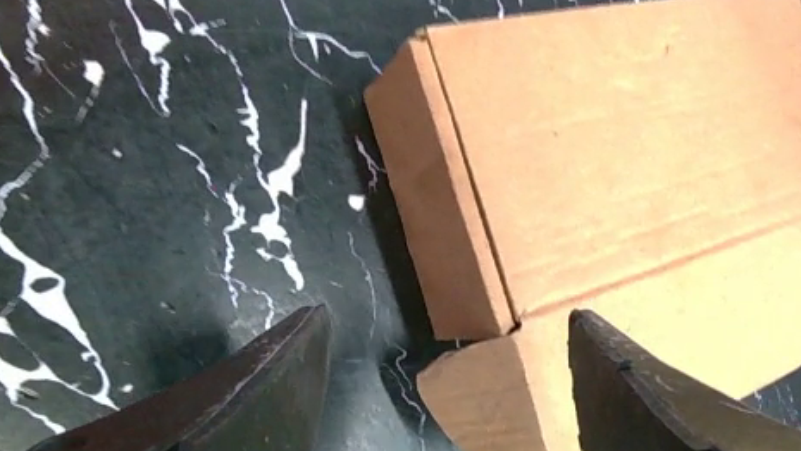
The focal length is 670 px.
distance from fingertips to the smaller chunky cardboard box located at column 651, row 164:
109 millimeters
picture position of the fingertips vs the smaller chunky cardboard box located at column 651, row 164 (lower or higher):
lower
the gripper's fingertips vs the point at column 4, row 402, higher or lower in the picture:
higher
